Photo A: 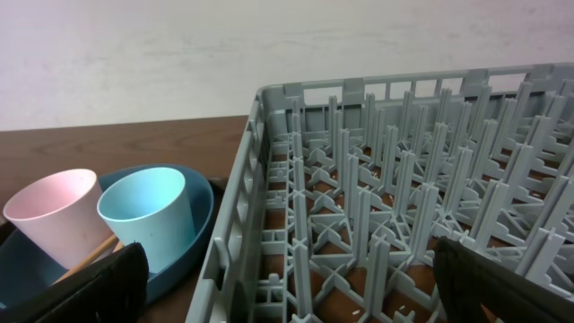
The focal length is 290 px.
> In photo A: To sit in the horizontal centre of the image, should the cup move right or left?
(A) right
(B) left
(A) right
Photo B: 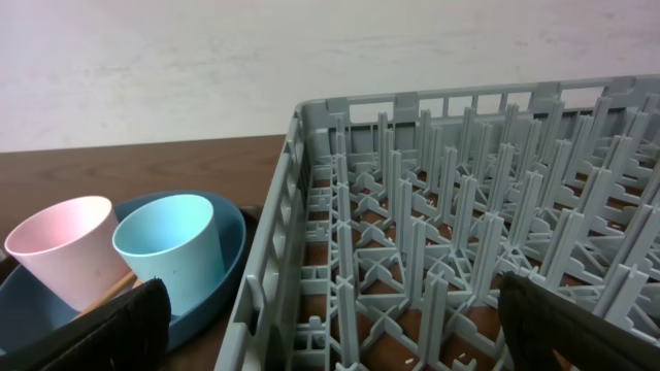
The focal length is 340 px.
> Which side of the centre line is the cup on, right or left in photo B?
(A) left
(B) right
(A) left
